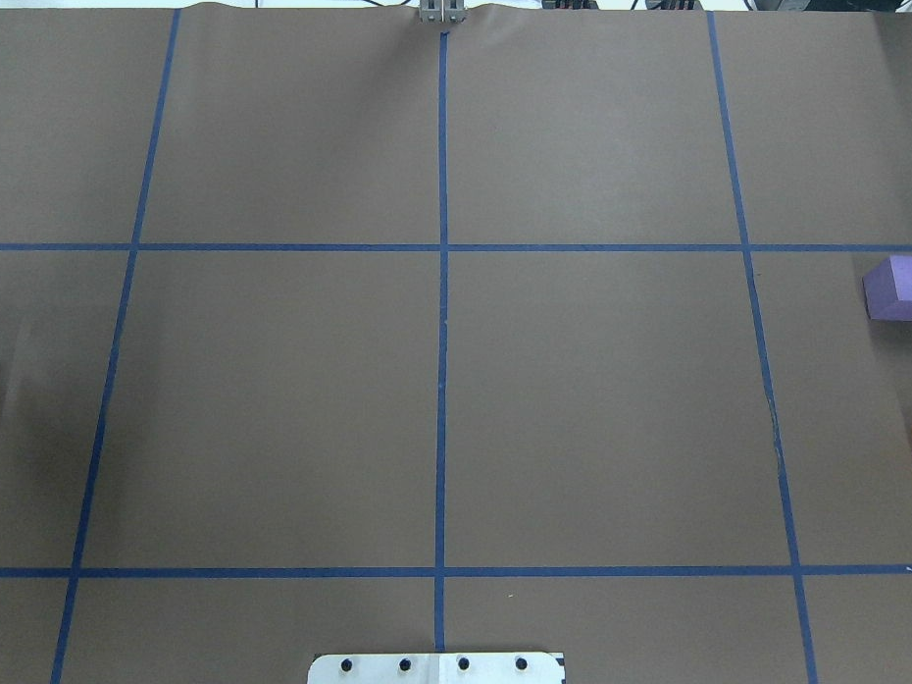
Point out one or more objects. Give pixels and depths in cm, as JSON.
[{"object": "white metal base plate", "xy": [442, 668], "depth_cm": 71.0}, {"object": "purple foam block", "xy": [901, 288], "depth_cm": 82.2}]
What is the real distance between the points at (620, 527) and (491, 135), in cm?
55.5
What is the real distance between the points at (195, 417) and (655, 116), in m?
0.75
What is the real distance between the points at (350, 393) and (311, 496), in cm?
12.9
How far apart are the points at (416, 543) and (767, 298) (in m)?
0.54
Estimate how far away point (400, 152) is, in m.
0.95
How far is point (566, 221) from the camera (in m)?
0.92
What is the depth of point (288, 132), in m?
0.97
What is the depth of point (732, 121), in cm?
97.8
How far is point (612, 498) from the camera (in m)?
0.79
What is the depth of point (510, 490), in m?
0.79
